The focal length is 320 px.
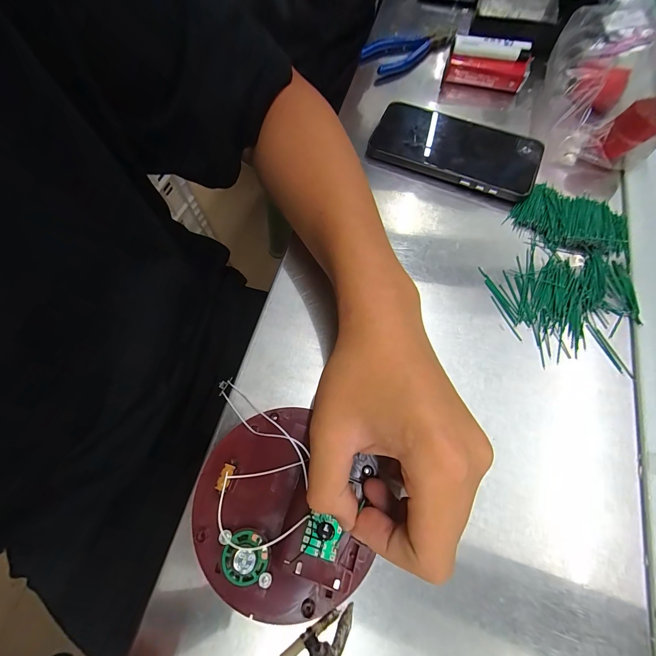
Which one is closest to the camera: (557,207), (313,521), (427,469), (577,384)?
(427,469)

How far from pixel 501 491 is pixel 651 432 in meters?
0.12

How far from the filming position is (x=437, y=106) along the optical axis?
38.6cm

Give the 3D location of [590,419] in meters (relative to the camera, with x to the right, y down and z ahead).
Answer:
(0.194, 0.068, 0.235)

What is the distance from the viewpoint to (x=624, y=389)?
0.806 ft

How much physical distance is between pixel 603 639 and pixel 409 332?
0.22m

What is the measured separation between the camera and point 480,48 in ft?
1.13

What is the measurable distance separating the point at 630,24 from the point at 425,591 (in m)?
0.49

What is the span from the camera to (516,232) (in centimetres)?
29.9

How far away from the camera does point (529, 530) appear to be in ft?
0.69

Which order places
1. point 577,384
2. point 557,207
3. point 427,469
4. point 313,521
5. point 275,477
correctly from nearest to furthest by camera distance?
point 427,469 < point 313,521 < point 275,477 < point 577,384 < point 557,207

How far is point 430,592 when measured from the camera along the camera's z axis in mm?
203

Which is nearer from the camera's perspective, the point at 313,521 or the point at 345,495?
the point at 345,495

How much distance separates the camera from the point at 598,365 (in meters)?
0.25

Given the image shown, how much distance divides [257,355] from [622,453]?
0.28 metres

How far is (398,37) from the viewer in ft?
1.28

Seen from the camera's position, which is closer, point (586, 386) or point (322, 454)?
point (322, 454)

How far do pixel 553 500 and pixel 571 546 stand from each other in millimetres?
27

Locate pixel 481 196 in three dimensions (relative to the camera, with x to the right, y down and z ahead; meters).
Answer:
(0.150, -0.128, 0.312)

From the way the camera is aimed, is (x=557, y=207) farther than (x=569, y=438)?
Yes

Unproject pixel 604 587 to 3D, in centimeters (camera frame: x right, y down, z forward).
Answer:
(17.3, 16.2, 19.9)

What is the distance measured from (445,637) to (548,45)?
57.0cm

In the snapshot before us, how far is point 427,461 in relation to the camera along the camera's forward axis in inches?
5.45
